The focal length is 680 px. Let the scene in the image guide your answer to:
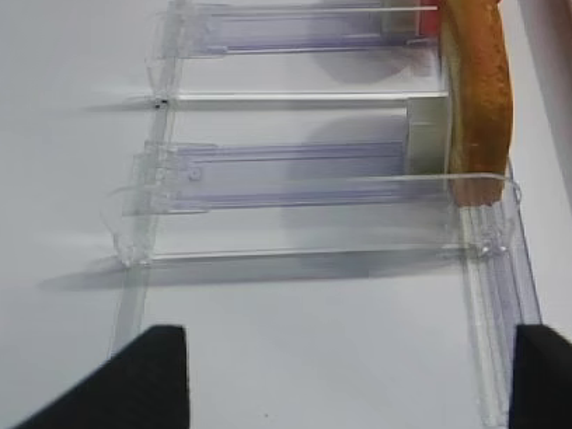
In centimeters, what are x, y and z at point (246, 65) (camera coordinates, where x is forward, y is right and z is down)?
(44.8, -2.5, -9.6)

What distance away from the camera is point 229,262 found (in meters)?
0.36

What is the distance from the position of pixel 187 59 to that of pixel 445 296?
231mm

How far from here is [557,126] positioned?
39.8 centimetres

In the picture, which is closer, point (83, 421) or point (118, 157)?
point (83, 421)

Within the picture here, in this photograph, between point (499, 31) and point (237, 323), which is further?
point (237, 323)

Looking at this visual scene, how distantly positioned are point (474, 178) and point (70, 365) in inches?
8.40

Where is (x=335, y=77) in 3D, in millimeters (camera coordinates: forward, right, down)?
(435, 32, -87)

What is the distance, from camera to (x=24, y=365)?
34.7 cm

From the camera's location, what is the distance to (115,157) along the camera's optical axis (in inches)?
16.27

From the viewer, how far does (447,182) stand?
332mm

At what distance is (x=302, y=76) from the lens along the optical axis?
0.44 meters

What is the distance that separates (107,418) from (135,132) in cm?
35.0

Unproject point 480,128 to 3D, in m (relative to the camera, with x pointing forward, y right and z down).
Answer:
(0.293, 0.085, -0.038)

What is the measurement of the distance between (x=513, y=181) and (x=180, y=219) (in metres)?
0.19

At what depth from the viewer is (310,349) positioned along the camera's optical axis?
33.4 centimetres

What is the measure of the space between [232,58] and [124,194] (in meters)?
0.12

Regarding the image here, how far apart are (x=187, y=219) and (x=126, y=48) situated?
5.62 inches

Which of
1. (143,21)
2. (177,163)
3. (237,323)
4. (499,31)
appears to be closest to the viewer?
(499,31)

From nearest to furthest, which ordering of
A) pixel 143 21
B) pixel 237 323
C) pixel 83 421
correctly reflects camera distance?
1. pixel 83 421
2. pixel 237 323
3. pixel 143 21

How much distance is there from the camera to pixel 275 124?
41.8cm

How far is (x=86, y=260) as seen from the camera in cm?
37.6

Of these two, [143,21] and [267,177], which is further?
[143,21]
